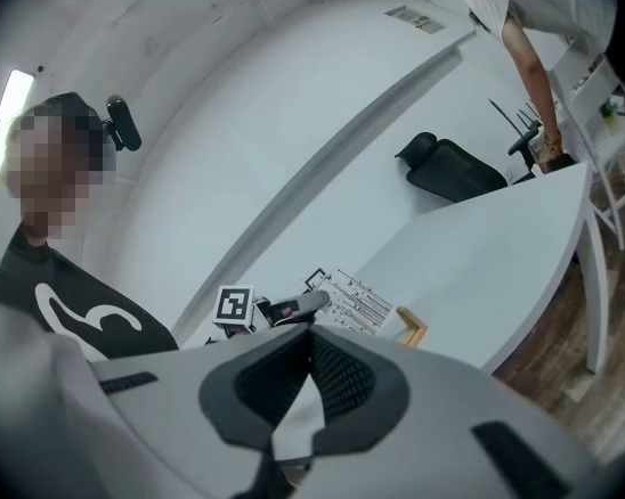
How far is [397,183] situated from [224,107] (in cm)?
144.5

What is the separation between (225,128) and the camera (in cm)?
105.7

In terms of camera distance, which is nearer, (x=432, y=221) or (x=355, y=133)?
(x=432, y=221)

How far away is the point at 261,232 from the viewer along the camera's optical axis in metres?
1.22

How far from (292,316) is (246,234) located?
0.99 m

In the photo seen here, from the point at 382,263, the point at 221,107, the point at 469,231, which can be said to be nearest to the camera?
the point at 469,231

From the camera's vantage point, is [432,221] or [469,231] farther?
[432,221]

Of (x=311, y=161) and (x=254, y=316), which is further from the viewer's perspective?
(x=311, y=161)

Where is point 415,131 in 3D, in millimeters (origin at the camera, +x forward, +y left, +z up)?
(917, -700, 799)

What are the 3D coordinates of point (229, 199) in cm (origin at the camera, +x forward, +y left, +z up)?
(109.2, 56.7, 33.6)

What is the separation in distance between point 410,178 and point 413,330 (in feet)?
2.86

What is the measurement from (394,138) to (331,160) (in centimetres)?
45.7

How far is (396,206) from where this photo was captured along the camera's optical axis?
1010mm

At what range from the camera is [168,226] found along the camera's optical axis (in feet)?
4.07

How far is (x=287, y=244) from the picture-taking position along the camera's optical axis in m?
1.19

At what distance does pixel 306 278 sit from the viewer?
3.874 feet

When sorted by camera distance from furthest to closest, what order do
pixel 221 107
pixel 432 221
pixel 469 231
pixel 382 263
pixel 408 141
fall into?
pixel 221 107
pixel 408 141
pixel 382 263
pixel 432 221
pixel 469 231

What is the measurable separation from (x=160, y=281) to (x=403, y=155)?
221.3 cm

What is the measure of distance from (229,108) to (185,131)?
496 mm

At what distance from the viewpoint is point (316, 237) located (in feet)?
3.74

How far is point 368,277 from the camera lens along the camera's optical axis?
806 mm

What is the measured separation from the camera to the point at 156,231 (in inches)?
50.45

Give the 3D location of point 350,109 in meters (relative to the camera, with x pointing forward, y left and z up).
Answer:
(0.876, -0.235, 0.870)
